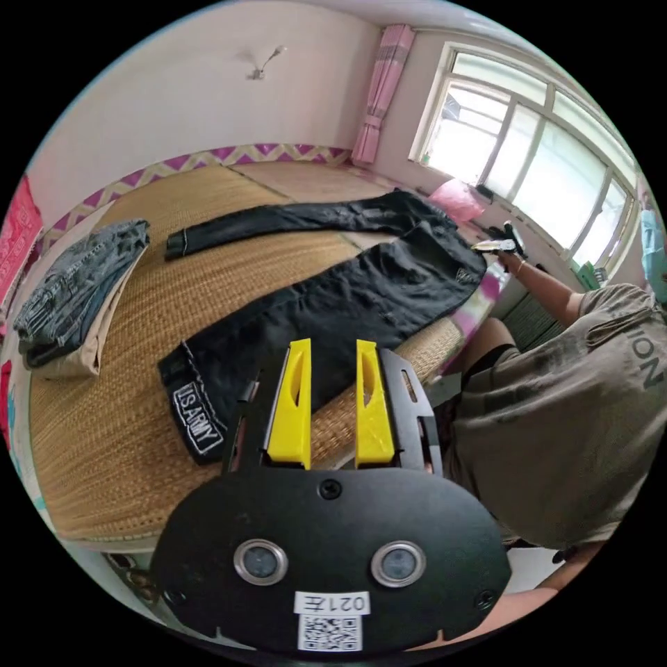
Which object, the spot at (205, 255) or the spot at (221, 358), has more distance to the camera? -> spot at (205, 255)
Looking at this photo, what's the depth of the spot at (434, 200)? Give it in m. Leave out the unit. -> 1.148
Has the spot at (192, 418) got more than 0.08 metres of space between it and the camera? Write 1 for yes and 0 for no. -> 1
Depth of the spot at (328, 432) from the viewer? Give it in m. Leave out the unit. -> 0.214
